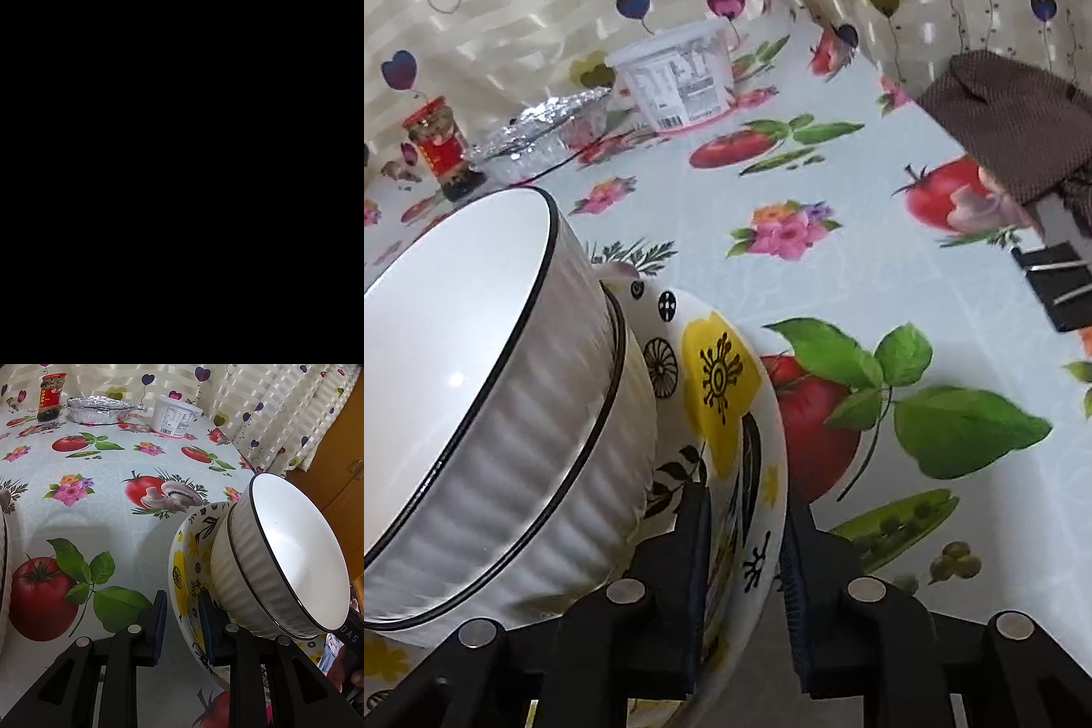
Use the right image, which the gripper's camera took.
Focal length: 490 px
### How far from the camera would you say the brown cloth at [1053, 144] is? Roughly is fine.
The range from the camera to the brown cloth at [1053, 144] is 17 inches.

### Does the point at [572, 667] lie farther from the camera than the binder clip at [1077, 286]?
No

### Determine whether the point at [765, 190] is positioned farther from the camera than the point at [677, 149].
No

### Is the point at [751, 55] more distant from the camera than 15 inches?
Yes

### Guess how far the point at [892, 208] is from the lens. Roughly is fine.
The point at [892, 208] appears at a camera distance of 9 inches.

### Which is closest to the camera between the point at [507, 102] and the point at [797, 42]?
Looking at the point at [507, 102] and the point at [797, 42], what sits nearer the lens is the point at [797, 42].

